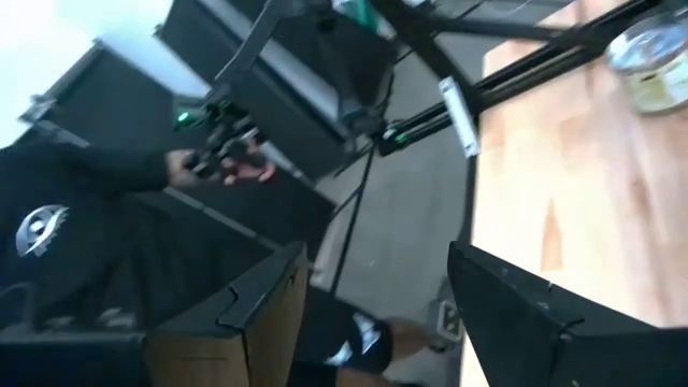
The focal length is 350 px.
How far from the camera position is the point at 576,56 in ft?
1.870

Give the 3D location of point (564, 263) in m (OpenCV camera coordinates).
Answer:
(0.266, 0.087, 0.431)

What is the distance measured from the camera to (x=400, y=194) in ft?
7.187

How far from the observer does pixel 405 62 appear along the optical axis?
327.7cm

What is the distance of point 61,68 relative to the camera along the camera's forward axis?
7.584 feet

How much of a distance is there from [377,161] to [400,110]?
54.2cm

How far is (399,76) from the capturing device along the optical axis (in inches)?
126.86

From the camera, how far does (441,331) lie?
1.528 feet

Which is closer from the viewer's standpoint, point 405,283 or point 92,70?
point 405,283

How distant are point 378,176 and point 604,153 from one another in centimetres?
204.3

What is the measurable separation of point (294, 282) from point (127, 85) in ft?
8.848

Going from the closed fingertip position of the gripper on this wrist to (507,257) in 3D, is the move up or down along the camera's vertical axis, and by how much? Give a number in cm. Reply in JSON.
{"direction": "down", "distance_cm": 7.2}

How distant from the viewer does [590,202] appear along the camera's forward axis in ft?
1.461

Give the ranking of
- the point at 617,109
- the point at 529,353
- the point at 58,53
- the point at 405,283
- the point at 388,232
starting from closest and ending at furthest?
the point at 529,353, the point at 617,109, the point at 405,283, the point at 388,232, the point at 58,53

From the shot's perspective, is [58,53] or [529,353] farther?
[58,53]

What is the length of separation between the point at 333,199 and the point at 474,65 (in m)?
2.130

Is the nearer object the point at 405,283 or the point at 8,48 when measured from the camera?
the point at 405,283

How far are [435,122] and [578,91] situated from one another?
0.954ft

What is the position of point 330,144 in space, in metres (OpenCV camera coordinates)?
(-0.179, -0.436, 3.072)

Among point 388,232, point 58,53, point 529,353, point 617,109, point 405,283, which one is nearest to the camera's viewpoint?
point 529,353

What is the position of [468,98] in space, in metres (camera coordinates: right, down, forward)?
(0.230, -0.188, 0.683)

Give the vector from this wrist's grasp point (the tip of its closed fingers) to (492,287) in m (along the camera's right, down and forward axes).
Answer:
(0.022, 0.003, -0.030)

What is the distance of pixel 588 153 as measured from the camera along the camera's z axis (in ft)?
1.578

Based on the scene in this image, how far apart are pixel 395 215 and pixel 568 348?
2.063 metres

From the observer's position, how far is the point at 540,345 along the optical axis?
0.064m

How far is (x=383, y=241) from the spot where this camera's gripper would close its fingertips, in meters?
1.985

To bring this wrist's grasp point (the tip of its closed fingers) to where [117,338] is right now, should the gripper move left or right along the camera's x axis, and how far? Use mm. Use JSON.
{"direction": "left", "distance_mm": 34}
